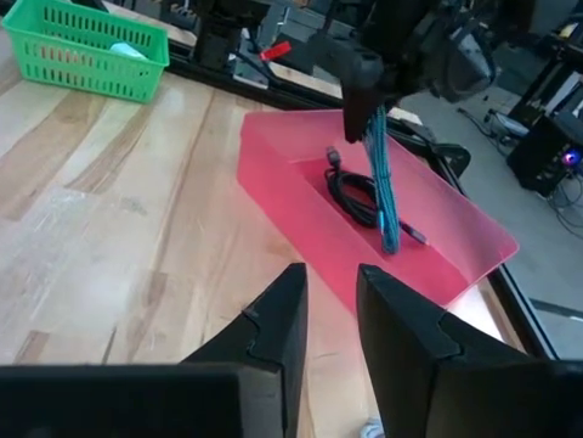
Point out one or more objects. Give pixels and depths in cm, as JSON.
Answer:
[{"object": "bin", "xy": [448, 231], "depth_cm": 43.6}]

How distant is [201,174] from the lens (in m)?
0.402

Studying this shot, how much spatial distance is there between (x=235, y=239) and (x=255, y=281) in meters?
0.048

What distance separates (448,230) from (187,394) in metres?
0.443

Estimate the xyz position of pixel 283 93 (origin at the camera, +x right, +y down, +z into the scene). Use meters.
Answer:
(-0.011, -0.187, 0.585)

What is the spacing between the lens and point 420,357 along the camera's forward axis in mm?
63

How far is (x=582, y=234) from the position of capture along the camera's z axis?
9.144 ft

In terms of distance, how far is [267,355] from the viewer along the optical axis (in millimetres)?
60

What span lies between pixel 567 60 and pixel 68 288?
419.6cm

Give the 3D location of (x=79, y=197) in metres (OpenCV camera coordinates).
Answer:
(-0.172, -0.017, 0.324)

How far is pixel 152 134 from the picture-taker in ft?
1.394

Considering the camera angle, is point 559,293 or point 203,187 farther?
point 559,293

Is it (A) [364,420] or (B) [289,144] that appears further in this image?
(B) [289,144]

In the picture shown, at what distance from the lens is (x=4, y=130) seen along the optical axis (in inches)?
13.78

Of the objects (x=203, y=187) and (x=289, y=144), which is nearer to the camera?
(x=203, y=187)

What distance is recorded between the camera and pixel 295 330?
7.3 centimetres

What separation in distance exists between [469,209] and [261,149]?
0.229 m

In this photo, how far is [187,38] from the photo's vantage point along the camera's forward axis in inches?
25.97
